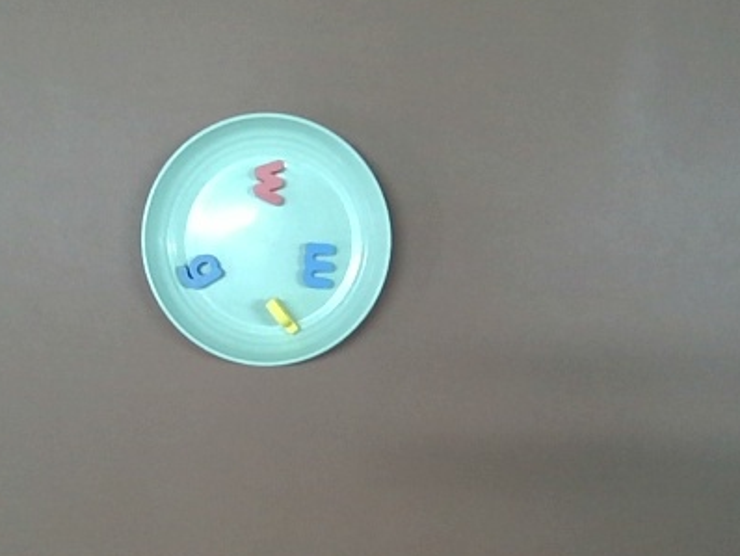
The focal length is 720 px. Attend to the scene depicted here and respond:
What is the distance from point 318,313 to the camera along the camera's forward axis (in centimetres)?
59.5

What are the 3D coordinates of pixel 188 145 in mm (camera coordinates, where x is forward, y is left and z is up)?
(571, 143, 103)

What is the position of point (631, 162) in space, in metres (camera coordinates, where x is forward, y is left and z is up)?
(0.614, -0.211, 0.092)

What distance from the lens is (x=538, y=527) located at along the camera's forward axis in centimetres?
61.7

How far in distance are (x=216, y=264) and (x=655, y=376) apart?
0.379 m

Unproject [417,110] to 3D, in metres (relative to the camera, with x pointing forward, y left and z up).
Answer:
(0.605, -0.037, 0.134)

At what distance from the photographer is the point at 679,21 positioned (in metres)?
0.614

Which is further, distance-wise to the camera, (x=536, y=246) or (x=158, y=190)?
(x=536, y=246)

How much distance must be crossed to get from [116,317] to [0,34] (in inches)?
9.74

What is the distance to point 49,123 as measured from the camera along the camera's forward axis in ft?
1.929

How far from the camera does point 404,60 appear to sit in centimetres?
60.3

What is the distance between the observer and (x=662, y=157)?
2.021ft

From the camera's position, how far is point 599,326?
2.021 feet

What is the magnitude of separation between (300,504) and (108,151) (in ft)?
1.110

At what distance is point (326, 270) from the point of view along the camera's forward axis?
59.5 centimetres

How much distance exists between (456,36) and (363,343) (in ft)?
0.846

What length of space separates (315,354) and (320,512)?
0.471 feet

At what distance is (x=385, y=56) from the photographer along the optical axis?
60.2cm

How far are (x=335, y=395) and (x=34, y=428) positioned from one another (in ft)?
0.861
